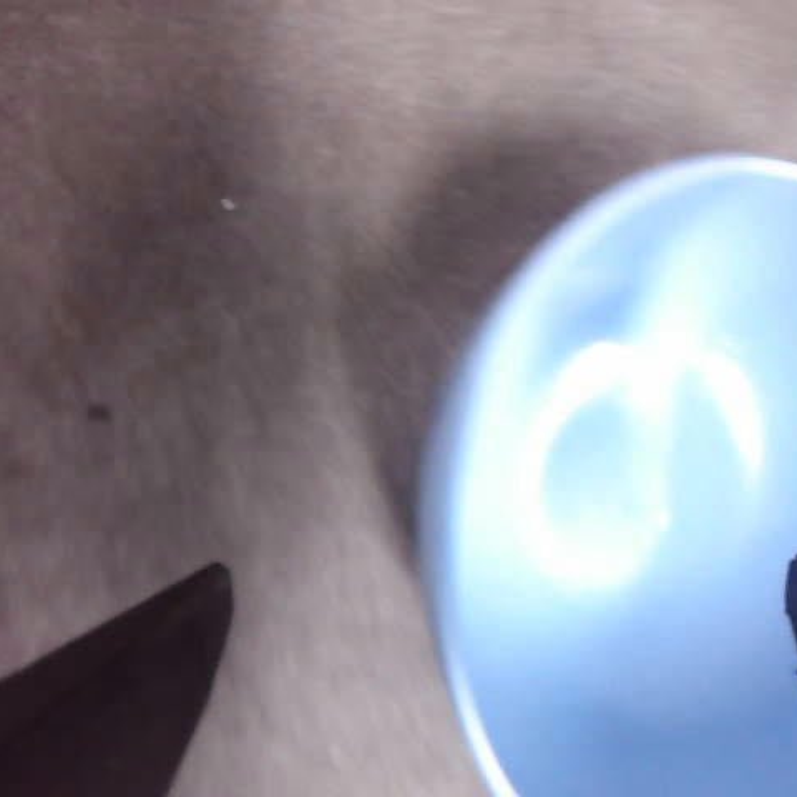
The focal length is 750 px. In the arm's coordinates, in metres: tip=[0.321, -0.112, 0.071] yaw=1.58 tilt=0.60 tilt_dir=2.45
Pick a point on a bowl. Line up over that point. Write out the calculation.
Bowl: at (714, 480)
Where the gripper would land: (422, 549)
Gap right in the picture ≈ 0.075 m
Gap up in the picture ≈ 0.014 m
Picture right, in the arm's axes = (cos(yaw), sin(yaw)) = (cos(1.58), sin(1.58)) = (-0.009, 1.000)
Picture up, in the arm's axes = (-sin(yaw), cos(yaw)) = (-1.000, -0.009)
Move = gap right · picture right + gap up · picture up = 0.075 · (-0.009, 1.000) + 0.014 · (-1.000, -0.009) = (-0.015, 0.075) m
Goal = tip + move = (0.321, -0.112) + (-0.015, 0.075) = (0.306, -0.037) m
Distance to move = √((-0.015)² + 0.075²) = 0.076 m
Lined up before moving (within 0.02 m)? 0.076 ≥ 0.02, so no
